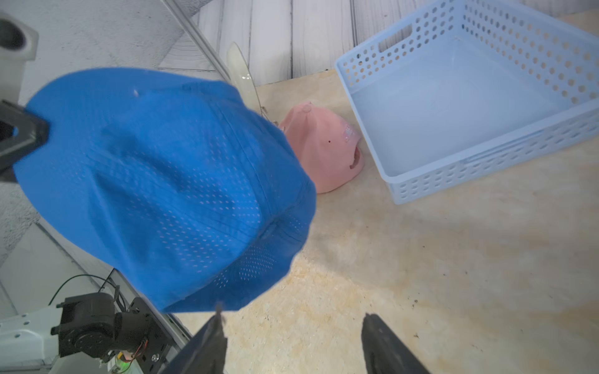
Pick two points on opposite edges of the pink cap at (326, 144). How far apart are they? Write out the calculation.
Physical size ≈ 14.8 cm
Edge pixels: (302, 103), (348, 181)
Size in pixels = √((348 - 302)² + (181 - 103)²) = 91 px
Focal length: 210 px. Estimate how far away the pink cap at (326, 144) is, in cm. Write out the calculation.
Depth = focal length · physical size / size in pixels = 210 · 14.8 / 91 = 34.2 cm
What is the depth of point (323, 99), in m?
0.51
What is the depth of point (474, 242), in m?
0.25
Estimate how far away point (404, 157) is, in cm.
33.9
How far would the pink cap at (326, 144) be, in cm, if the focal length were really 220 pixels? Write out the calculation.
Depth = focal length · physical size / size in pixels = 220 · 14.8 / 91 = 35.8 cm
